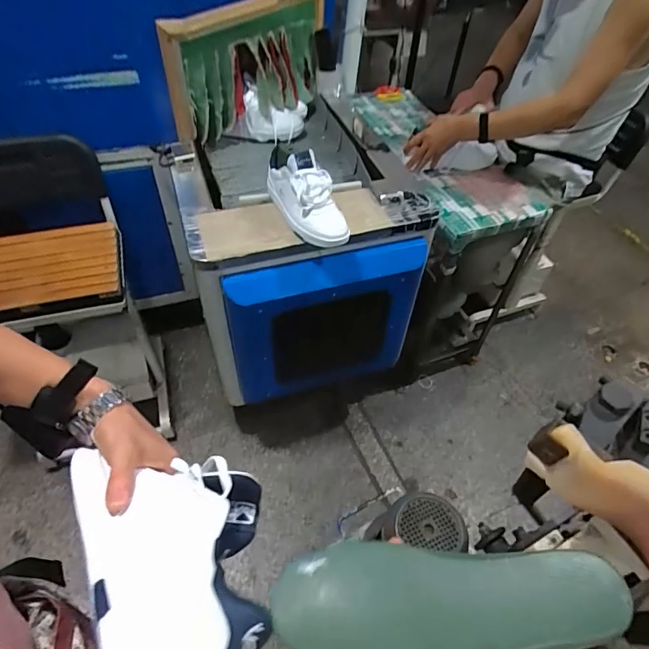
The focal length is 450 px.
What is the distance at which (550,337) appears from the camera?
1.824 metres

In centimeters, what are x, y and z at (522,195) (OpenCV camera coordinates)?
(53.8, -35.1, 121.5)

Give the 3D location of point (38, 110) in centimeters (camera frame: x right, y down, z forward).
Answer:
(-68.2, -51.1, 106.8)

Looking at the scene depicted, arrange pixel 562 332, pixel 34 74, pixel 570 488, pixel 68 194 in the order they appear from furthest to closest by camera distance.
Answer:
pixel 562 332
pixel 68 194
pixel 34 74
pixel 570 488

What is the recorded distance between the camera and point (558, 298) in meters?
1.910

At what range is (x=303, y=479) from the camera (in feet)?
4.639

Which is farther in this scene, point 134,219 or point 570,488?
point 134,219

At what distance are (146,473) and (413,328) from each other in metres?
1.253

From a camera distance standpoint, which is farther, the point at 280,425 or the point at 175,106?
the point at 280,425

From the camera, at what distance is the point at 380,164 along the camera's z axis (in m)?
1.232

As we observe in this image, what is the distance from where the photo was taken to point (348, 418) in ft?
5.048

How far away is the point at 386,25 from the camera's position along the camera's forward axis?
2363mm

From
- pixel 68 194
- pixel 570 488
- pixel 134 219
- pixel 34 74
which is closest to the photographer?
pixel 570 488

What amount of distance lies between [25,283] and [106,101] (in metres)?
0.483

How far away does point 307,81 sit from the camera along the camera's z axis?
4.404 feet

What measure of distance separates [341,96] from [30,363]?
1.424 m

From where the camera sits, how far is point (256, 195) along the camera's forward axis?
1085mm

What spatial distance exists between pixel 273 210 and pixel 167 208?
0.467 m

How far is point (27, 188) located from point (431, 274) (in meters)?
1.488

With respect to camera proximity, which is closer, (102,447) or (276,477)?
(102,447)

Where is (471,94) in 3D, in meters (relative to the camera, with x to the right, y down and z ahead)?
(0.432, -0.675, 1.317)

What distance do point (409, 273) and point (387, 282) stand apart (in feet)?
0.183

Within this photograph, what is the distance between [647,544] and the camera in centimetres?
37.2
